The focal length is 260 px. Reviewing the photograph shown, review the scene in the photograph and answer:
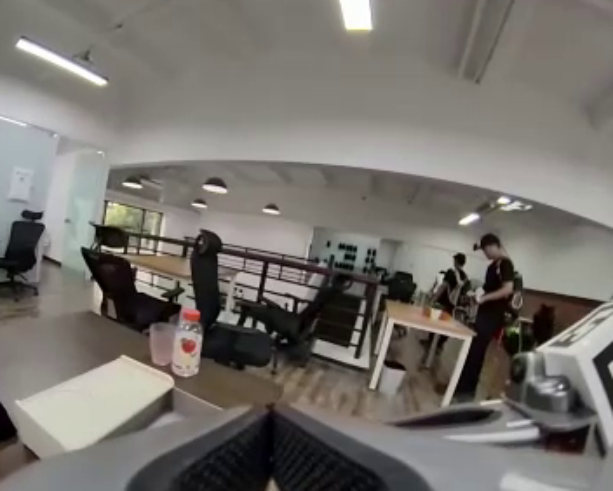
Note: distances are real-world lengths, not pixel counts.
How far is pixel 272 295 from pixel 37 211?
363.1 centimetres

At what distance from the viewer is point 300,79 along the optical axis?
2.958 m

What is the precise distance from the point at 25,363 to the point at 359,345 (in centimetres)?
284.6

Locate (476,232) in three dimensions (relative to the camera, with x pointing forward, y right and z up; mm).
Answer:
(4845, 3310, 313)

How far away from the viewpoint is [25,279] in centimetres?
234.0

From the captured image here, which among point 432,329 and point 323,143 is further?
point 323,143

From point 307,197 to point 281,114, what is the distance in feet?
6.455

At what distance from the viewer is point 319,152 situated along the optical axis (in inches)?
111.85

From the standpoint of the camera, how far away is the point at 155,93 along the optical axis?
3534 millimetres

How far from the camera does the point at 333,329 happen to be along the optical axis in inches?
119.59

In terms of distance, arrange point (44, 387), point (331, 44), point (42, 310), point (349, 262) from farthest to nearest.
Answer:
point (349, 262) → point (331, 44) → point (42, 310) → point (44, 387)

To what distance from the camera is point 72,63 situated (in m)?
1.942

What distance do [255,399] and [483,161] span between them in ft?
9.745

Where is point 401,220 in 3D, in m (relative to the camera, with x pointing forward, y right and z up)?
(4.973, 1.795, 0.492)

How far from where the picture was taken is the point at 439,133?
257.6 centimetres

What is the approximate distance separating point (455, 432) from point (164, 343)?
2.144 ft

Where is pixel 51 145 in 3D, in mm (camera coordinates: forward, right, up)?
(2722, -3654, 1644)

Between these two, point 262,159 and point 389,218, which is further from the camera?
point 389,218

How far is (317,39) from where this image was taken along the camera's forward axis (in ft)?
9.300

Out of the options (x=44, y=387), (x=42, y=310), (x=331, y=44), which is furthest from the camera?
(x=331, y=44)

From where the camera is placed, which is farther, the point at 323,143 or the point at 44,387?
the point at 323,143

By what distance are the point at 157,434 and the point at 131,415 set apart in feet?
1.213

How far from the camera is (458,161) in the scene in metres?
2.514
